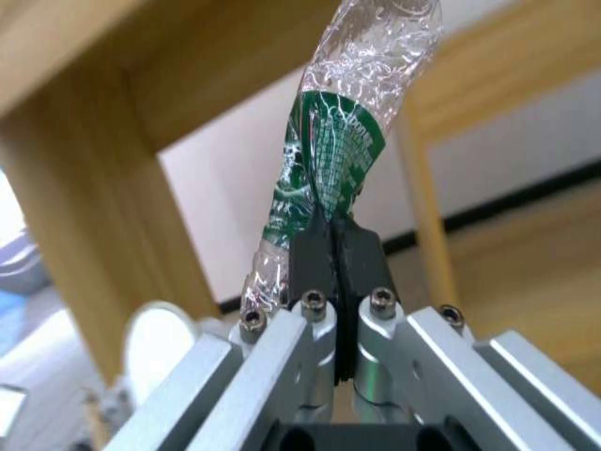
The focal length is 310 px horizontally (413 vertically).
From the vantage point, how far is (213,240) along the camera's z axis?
49.86 inches

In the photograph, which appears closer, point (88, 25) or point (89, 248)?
point (88, 25)

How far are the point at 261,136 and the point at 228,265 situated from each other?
17.42 inches

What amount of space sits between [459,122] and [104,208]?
72.6 cm

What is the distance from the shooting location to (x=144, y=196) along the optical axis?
814mm

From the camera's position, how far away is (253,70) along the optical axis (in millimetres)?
720

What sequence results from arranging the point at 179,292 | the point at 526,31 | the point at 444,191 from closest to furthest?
the point at 526,31 → the point at 179,292 → the point at 444,191

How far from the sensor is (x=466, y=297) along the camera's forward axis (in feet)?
2.165

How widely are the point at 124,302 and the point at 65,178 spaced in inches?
9.14

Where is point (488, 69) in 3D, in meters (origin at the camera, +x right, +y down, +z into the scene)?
(0.233, -0.146, 0.374)

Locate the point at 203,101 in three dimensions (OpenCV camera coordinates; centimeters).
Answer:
(-24.8, -23.6, 76.6)

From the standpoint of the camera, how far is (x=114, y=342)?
642mm

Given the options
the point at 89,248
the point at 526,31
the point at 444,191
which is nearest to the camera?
the point at 526,31

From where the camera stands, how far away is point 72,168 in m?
0.639

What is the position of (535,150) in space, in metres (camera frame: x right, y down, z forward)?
(0.746, -0.182, 0.955)

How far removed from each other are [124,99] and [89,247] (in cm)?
34.9

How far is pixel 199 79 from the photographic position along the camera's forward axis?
29.59 inches

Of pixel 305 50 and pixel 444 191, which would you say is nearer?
pixel 305 50

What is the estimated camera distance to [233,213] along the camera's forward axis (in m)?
1.219

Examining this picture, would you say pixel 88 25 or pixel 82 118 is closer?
pixel 88 25

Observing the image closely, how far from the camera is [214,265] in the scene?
129.9cm

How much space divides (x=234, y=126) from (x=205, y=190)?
0.237 meters

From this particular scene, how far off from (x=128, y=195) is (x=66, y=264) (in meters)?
0.212
